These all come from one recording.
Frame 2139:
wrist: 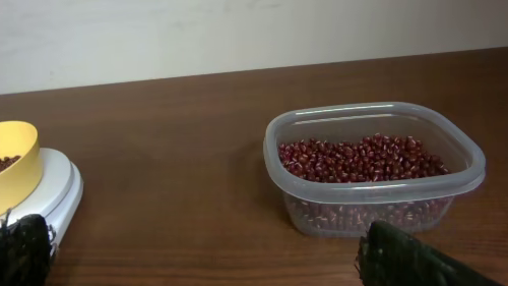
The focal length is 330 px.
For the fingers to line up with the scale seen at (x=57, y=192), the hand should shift 15 cm to the left.
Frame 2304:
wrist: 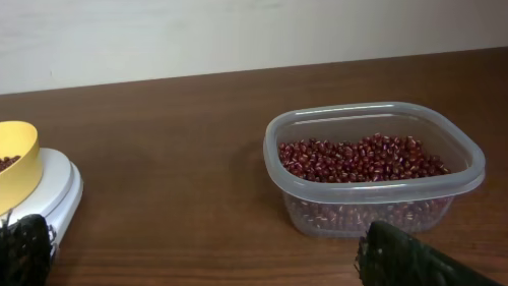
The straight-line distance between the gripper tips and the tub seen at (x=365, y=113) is 28 cm.
